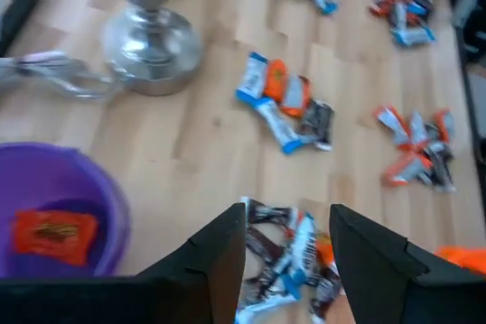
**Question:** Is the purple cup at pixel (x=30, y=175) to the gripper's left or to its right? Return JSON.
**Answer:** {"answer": "left"}

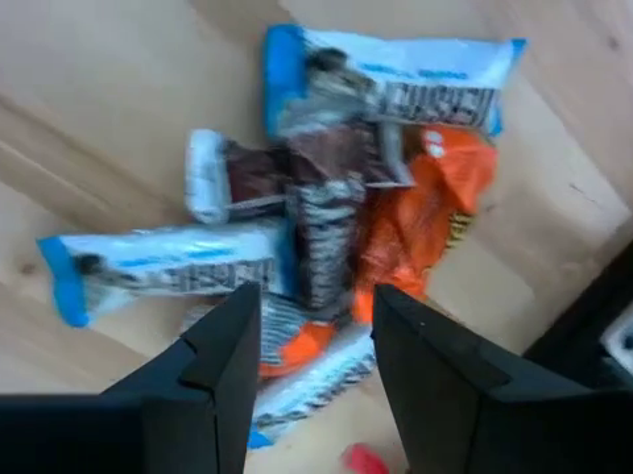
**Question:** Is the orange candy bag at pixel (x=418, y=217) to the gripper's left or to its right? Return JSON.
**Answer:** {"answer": "right"}

